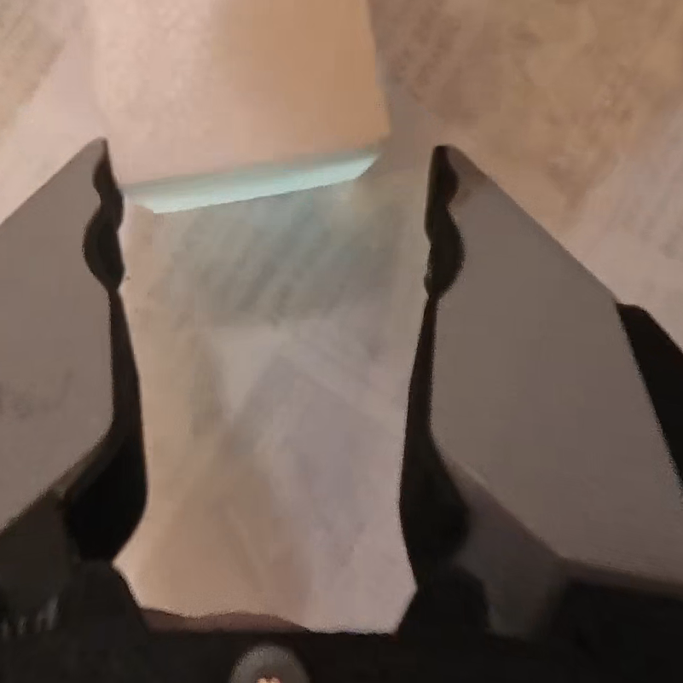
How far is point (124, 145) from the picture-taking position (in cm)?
10.8

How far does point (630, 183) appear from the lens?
6.97 inches

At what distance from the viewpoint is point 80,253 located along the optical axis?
0.094 metres

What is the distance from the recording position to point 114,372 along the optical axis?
0.080 meters

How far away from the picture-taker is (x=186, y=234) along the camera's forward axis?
0.163 meters

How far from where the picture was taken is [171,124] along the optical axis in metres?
0.109
